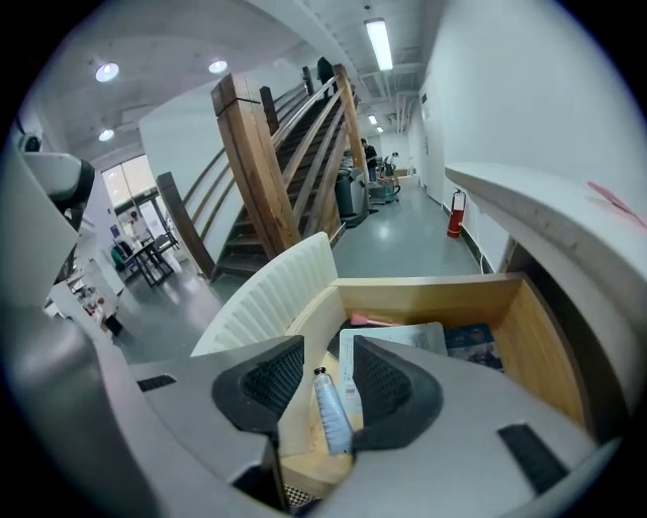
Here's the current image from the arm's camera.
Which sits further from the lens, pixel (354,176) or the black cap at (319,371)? pixel (354,176)
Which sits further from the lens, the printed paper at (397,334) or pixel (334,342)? pixel (334,342)
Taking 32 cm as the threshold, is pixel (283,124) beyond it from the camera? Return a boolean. true
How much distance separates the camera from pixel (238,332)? 11.0 cm
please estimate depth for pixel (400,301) 18.7 cm
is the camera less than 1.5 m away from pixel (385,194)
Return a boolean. false
